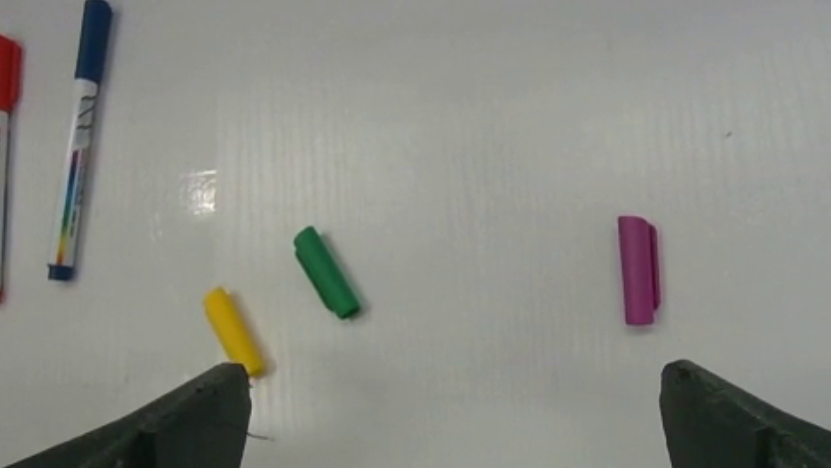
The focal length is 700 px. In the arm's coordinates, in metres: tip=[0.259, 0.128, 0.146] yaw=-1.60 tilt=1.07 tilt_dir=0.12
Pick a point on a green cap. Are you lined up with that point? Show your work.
Green cap: pixel (314, 257)
Spot straight below the gripper: (546, 394)
Gap right in the picture ~ -0.095 m
Gap up in the picture ~ 0.059 m
Picture right, in the arm's axes = (cos(yaw), sin(yaw)) = (cos(-1.60), sin(-1.60)) = (-0.029, -1.000)
Picture up, in the arm's axes = (-sin(yaw), cos(yaw)) = (1.000, -0.029)
Move = gap right * picture right + gap up * picture up = -0.095 * (-0.029, -1.000) + 0.059 * (1.000, -0.029) = (0.062, 0.093) m
New position = tip + move = (0.259, 0.128) + (0.062, 0.093) = (0.321, 0.221) m
Length of the move = sqrt(0.062**2 + 0.093**2) = 0.112 m
Lined up (within 0.02 m)? 0.112 >= 0.02, so no
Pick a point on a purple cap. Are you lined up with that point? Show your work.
Purple cap: pixel (636, 233)
Spot straight below the gripper: (546, 394)
Gap right in the picture ~ 0.038 m
Gap up in the picture ~ 0.060 m
Picture right, in the arm's axes = (cos(yaw), sin(yaw)) = (cos(-1.60), sin(-1.60)) = (-0.029, -1.000)
Picture up, in the arm's axes = (-sin(yaw), cos(yaw)) = (1.000, -0.029)
Move = gap right * picture right + gap up * picture up = 0.038 * (-0.029, -1.000) + 0.060 * (1.000, -0.029) = (0.059, -0.040) m
New position = tip + move = (0.259, 0.128) + (0.059, -0.040) = (0.318, 0.088) m
Length of the move = sqrt(0.059**2 + (-0.040)**2) = 0.071 m
Lined up (within 0.02 m)? 0.071 >= 0.02, so no
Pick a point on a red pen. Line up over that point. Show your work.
Red pen: pixel (4, 54)
Spot straight below the gripper: (546, 394)
Gap right in the picture ~ -0.271 m
Gap up in the picture ~ 0.177 m
Picture right, in the arm's axes = (cos(yaw), sin(yaw)) = (cos(-1.60), sin(-1.60)) = (-0.029, -1.000)
Picture up, in the arm's axes = (-sin(yaw), cos(yaw)) = (1.000, -0.029)
Move = gap right * picture right + gap up * picture up = -0.271 * (-0.029, -1.000) + 0.177 * (1.000, -0.029) = (0.185, 0.266) m
New position = tip + move = (0.259, 0.128) + (0.185, 0.266) = (0.444, 0.394) m
Length of the move = sqrt(0.185**2 + 0.266**2) = 0.324 m
Lined up before moving (within 0.02 m)? 0.324 >= 0.02, so no
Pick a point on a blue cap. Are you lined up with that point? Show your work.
Blue cap: pixel (98, 11)
Spot straight below the gripper: (546, 394)
Gap right in the picture ~ -0.214 m
Gap up in the picture ~ 0.192 m
Picture right, in the arm's axes = (cos(yaw), sin(yaw)) = (cos(-1.60), sin(-1.60)) = (-0.029, -1.000)
Picture up, in the arm's axes = (-sin(yaw), cos(yaw)) = (1.000, -0.029)
Move = gap right * picture right + gap up * picture up = -0.214 * (-0.029, -1.000) + 0.192 * (1.000, -0.029) = (0.198, 0.208) m
New position = tip + move = (0.259, 0.128) + (0.198, 0.208) = (0.457, 0.336) m
Length of the move = sqrt(0.198**2 + 0.208**2) = 0.287 m
Lined up (within 0.02 m)? 0.287 >= 0.02, so no
